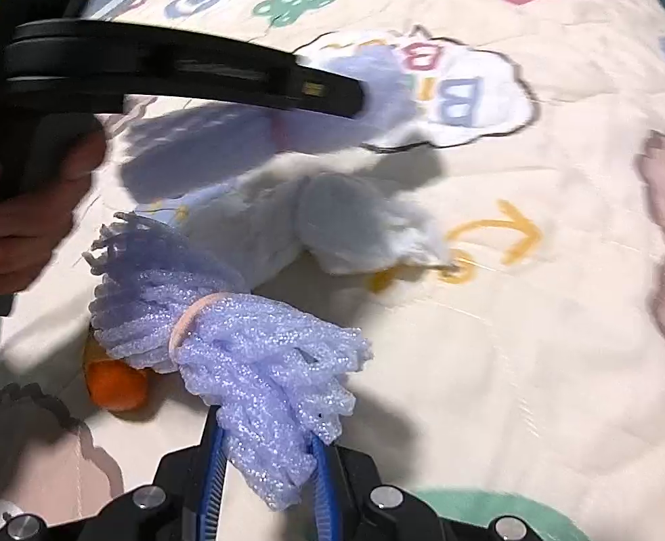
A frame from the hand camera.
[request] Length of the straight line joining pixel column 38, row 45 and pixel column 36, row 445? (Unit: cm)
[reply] 19.6
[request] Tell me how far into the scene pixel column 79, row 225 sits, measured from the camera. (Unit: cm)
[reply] 26.7
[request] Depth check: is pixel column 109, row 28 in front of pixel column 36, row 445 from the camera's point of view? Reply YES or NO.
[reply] YES
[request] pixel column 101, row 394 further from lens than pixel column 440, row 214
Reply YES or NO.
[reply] NO
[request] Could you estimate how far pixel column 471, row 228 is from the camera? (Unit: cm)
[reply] 19.1
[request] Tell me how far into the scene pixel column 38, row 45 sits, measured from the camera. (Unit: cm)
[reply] 7.3
